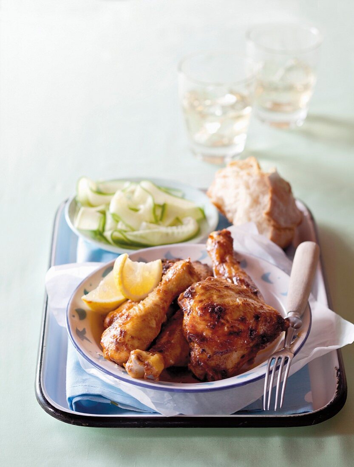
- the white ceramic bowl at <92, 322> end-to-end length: 22cm
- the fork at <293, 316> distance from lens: 78cm
